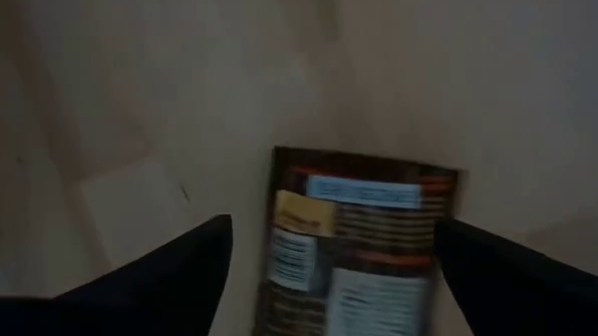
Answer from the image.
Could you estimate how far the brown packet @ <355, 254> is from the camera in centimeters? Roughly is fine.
approx. 14cm

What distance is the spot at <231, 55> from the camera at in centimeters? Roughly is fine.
approx. 14cm

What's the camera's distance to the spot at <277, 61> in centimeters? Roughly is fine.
approx. 14cm

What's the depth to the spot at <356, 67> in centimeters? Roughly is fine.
approx. 14cm

